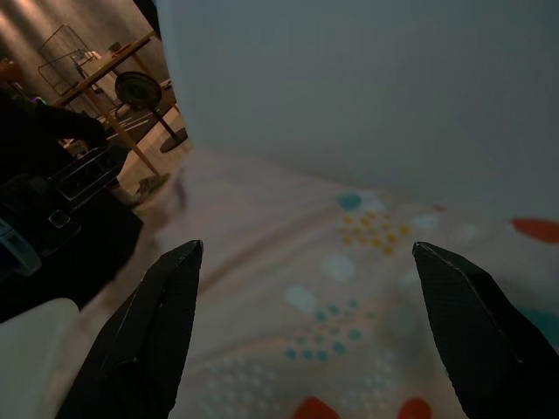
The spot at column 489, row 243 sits 211 mm from the camera.
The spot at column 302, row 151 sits 310 mm from the camera.
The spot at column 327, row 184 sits 305 mm from the camera.
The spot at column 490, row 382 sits 72 mm from the camera.
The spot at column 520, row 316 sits 74 mm from the camera.
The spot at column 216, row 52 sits 326 mm from the camera.
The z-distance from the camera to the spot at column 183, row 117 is 367 mm.
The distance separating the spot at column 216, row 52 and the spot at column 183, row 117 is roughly 76 mm.
